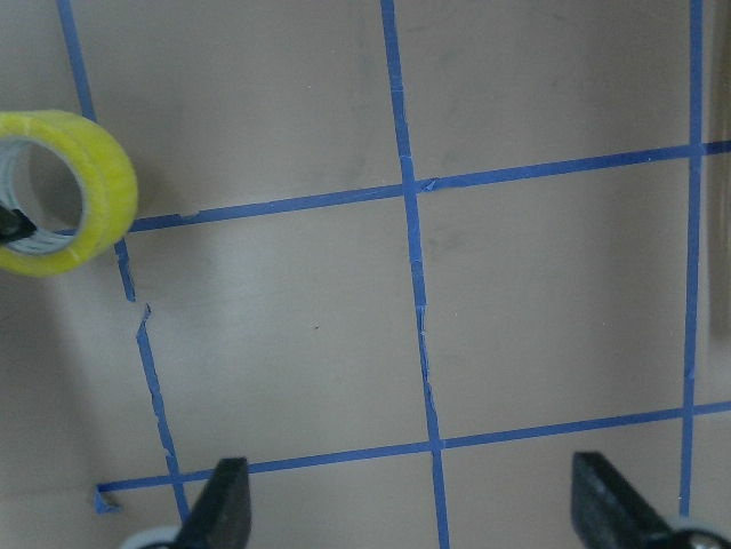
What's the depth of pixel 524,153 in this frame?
Around 17.0 inches.

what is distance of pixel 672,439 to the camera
Around 19.8 inches.

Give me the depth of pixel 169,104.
Around 16.3 inches.

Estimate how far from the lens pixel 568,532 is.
Around 20.7 inches.

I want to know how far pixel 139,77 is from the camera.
Around 16.1 inches.

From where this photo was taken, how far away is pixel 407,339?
Around 18.5 inches.

